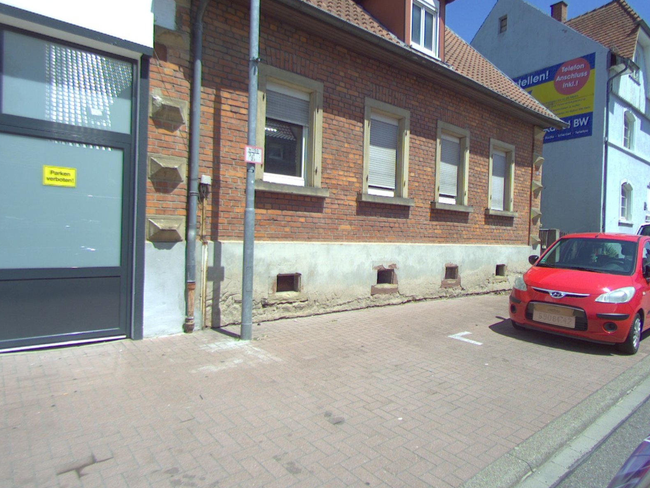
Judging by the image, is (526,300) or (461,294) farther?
(461,294)

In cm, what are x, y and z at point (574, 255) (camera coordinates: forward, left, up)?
(710, -438, -19)

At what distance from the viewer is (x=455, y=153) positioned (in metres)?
9.20

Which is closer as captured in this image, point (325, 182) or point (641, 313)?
point (641, 313)

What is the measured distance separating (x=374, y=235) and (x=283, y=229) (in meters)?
1.96

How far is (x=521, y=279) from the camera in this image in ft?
20.3

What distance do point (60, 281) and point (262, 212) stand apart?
104 inches

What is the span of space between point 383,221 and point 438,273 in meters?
1.93

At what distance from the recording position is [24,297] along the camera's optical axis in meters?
4.34

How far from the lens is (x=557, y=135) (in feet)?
52.4

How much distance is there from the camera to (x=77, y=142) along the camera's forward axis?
462cm

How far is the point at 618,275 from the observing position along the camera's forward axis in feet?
17.7

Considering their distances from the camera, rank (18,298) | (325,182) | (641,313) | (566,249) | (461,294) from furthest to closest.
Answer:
(461,294)
(566,249)
(325,182)
(641,313)
(18,298)

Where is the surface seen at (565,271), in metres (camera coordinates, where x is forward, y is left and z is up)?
(5.74, -3.41, -0.37)

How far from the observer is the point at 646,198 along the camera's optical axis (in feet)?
58.8

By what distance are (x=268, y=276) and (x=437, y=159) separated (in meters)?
4.60

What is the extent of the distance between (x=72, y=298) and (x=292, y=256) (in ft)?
9.65

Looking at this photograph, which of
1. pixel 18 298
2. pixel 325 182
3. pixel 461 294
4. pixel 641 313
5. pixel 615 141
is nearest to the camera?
pixel 18 298

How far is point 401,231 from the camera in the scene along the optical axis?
797cm

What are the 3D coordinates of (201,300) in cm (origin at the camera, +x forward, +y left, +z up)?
(546, 164, -72)

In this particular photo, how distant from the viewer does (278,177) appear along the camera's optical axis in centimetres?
644

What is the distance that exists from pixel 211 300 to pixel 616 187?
1619cm

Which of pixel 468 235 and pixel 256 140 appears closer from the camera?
pixel 256 140
